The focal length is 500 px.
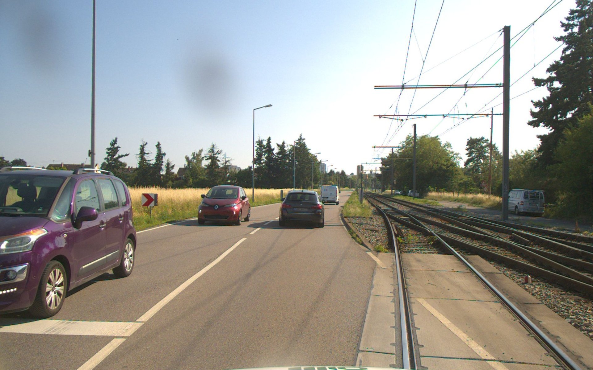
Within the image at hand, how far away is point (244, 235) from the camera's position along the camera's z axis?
15831 millimetres

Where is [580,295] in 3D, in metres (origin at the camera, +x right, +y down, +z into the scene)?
(4.67, 1.81, 8.35)

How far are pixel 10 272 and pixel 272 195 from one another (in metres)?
56.6

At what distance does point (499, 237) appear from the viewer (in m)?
17.7

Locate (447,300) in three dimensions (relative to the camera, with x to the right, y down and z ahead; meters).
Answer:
(2.04, 1.57, 6.97)

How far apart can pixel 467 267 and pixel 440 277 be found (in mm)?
1479

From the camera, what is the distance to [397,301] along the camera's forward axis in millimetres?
6789

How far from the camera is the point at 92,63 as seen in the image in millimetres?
15213

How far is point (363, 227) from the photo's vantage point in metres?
20.3

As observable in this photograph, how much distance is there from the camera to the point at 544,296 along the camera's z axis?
7.43 metres

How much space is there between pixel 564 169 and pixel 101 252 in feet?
102

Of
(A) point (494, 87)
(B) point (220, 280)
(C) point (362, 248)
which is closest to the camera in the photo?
(B) point (220, 280)

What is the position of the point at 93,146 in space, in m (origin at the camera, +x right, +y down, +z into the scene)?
(-6.34, -1.02, 15.22)

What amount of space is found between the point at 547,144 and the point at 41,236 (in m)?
55.1

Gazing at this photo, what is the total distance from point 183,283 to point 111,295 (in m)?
1.21

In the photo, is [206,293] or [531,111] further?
[531,111]

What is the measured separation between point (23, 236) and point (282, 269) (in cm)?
464

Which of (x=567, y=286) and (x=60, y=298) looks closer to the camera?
(x=60, y=298)

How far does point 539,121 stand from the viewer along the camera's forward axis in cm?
5448

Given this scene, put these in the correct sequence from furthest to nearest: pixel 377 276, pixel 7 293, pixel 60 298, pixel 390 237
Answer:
pixel 390 237 > pixel 377 276 > pixel 60 298 > pixel 7 293

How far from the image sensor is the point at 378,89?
29820 mm

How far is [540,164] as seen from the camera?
5270 cm

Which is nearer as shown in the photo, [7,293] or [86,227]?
[7,293]
